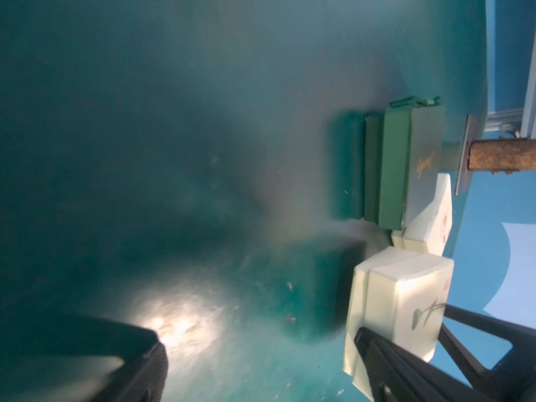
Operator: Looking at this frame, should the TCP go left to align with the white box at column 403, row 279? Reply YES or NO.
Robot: NO
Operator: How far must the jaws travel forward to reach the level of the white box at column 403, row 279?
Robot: 4.6 cm
